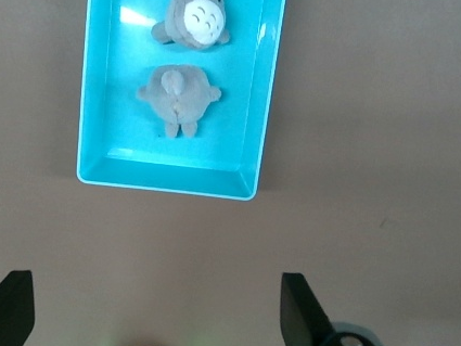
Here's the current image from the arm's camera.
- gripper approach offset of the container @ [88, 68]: 16 in
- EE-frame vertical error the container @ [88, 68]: 5 in up
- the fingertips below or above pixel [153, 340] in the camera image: above
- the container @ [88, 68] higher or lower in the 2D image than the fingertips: higher
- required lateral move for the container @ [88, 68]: left
